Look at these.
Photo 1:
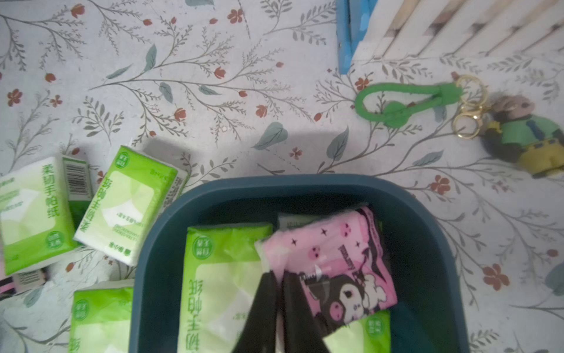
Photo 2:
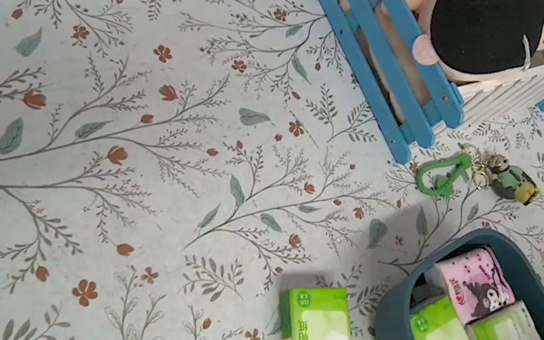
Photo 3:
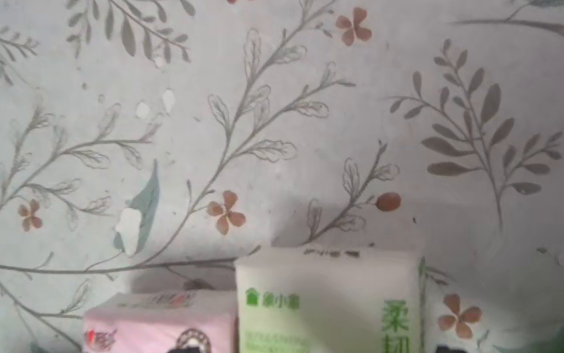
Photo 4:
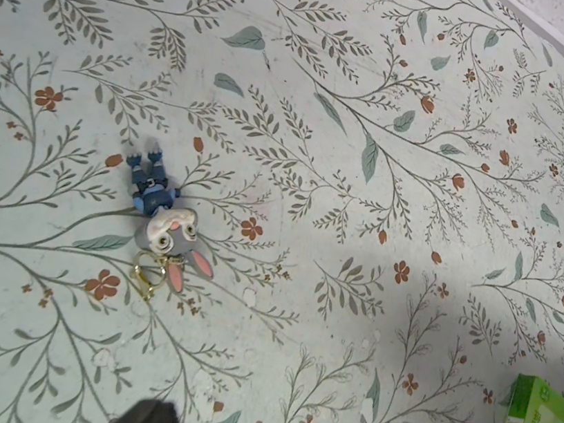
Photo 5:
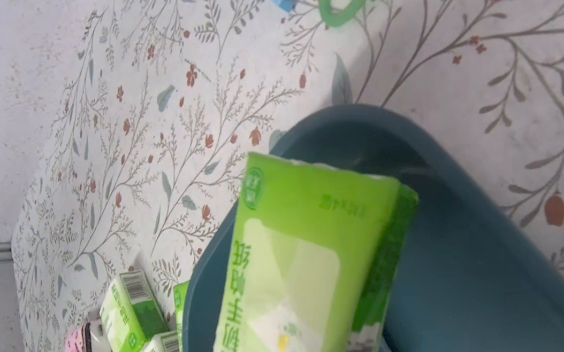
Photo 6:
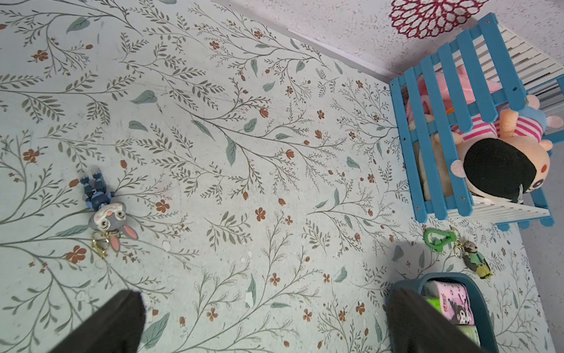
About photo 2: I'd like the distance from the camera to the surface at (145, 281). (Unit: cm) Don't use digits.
thirty-six centimetres
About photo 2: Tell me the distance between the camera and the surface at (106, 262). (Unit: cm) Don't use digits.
thirty-six centimetres
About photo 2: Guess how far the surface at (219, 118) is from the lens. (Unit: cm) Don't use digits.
forty-four centimetres
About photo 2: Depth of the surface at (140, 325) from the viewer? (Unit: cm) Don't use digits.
thirty-five centimetres
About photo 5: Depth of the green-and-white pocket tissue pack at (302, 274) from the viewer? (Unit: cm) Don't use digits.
eleven centimetres
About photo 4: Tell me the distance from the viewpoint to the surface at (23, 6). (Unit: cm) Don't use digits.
thirty-one centimetres
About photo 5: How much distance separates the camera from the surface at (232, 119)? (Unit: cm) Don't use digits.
twenty-eight centimetres
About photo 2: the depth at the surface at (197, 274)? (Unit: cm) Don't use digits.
thirty-eight centimetres
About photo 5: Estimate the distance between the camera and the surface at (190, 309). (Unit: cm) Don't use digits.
eighteen centimetres
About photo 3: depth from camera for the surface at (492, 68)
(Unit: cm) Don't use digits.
thirteen centimetres
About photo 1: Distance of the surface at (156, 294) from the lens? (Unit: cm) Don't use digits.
eleven centimetres
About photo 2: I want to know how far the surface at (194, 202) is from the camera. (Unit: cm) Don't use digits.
forty centimetres
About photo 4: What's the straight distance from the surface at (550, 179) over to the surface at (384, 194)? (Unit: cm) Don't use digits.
twenty-three centimetres
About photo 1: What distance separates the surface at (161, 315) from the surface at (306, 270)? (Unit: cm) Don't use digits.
nine centimetres
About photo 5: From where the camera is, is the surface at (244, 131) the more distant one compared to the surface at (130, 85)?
no
